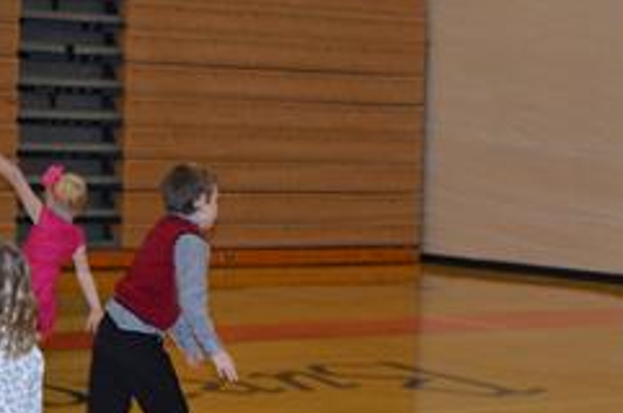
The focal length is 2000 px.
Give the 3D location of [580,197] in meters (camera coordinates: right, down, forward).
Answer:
(3.39, -0.11, 25.44)

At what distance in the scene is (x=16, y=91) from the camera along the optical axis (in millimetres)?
23540

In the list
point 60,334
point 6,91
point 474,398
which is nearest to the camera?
point 474,398

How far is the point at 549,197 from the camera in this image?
84.6 ft

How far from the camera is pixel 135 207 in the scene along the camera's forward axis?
24106mm

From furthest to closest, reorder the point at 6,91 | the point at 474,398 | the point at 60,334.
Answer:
the point at 6,91 → the point at 60,334 → the point at 474,398

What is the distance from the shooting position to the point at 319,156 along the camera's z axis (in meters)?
26.2

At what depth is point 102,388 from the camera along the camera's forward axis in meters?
8.79

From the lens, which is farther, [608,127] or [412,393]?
[608,127]

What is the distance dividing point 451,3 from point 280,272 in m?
4.81

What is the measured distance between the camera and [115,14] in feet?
80.3

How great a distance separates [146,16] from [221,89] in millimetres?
1415

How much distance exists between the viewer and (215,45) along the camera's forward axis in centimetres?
2499

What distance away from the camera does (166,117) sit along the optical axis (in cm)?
2454

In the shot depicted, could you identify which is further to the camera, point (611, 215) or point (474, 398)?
point (611, 215)

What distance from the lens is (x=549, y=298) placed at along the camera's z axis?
74.0ft

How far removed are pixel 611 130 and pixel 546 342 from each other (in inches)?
307

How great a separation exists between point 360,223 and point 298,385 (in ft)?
41.5

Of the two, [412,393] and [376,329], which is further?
[376,329]

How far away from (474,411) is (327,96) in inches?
529

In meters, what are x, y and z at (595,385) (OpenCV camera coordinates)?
(2.10, 1.33, 14.83)

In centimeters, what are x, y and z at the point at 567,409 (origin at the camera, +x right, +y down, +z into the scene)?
(172, 136, 1346)

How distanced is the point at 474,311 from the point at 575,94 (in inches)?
227
